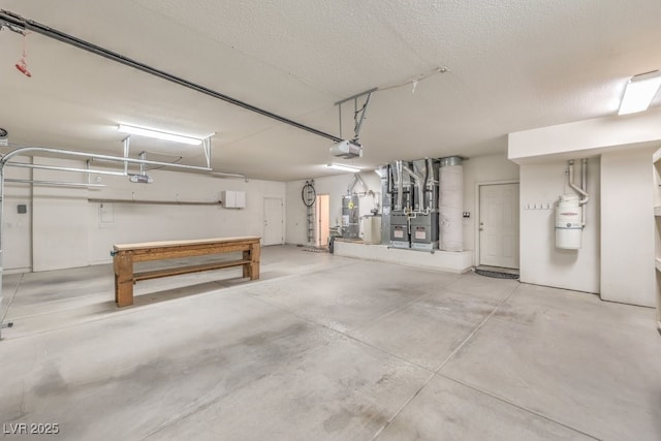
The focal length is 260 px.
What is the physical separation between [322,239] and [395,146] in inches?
221

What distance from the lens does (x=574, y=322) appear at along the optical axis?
305cm

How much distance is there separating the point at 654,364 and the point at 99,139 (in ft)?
25.7

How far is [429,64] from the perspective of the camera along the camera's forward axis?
2.32 m

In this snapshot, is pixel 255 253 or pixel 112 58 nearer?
pixel 112 58

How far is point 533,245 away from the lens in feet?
15.4

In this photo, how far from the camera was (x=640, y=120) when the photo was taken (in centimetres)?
336

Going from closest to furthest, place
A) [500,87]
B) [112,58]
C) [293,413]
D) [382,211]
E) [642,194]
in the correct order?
[293,413] → [112,58] → [500,87] → [642,194] → [382,211]

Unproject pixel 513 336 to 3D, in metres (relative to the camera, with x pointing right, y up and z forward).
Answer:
(1.90, -1.20, 2.70)

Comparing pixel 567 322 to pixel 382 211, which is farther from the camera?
pixel 382 211

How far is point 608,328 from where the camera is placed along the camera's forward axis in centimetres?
289

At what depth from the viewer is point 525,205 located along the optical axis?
4742mm

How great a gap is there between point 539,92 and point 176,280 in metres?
6.16

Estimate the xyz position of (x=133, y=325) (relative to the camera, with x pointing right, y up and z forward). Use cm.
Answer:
(-225, -120, 299)

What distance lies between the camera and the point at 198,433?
151cm

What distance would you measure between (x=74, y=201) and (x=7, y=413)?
647 centimetres

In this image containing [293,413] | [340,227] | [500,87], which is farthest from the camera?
[340,227]

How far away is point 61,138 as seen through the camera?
470cm

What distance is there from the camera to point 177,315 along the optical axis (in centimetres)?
329

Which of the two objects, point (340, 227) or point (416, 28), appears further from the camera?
point (340, 227)

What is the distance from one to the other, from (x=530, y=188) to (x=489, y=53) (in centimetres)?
351

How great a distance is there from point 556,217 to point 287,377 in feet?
15.9

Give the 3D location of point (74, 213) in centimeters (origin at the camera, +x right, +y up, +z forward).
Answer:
(-618, 17, 632)
